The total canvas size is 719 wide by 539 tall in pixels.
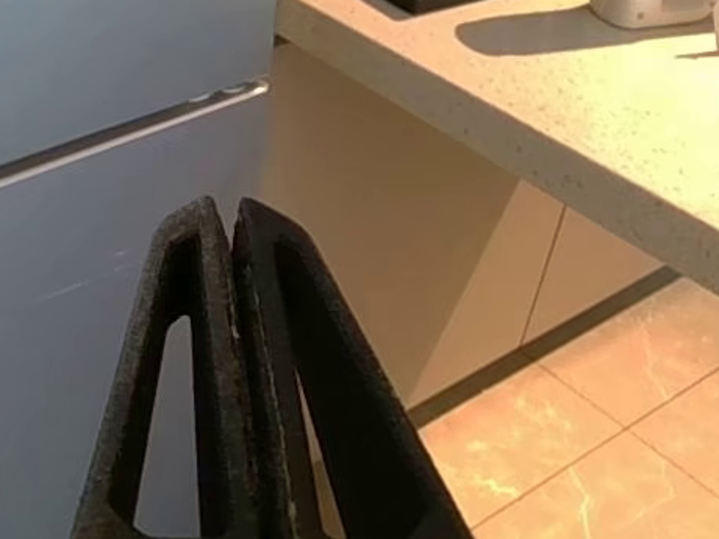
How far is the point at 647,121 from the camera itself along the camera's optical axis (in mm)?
716

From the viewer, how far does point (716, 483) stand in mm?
1657

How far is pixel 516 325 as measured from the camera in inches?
64.10

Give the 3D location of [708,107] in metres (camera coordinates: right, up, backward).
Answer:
(0.226, 0.109, -0.740)

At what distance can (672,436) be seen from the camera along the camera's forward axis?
171.7 centimetres

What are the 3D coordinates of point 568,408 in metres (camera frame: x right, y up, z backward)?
(0.319, -0.221, -1.727)

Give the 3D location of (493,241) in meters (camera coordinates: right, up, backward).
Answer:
(0.168, 0.039, -1.421)

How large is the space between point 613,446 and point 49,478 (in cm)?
103.1

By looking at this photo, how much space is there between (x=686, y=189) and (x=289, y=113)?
1.422ft

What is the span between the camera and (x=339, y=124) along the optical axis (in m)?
1.046

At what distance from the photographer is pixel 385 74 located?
0.777 meters

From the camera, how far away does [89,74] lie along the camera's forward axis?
68.6 centimetres

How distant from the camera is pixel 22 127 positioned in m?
0.671

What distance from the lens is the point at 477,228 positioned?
1.370 metres
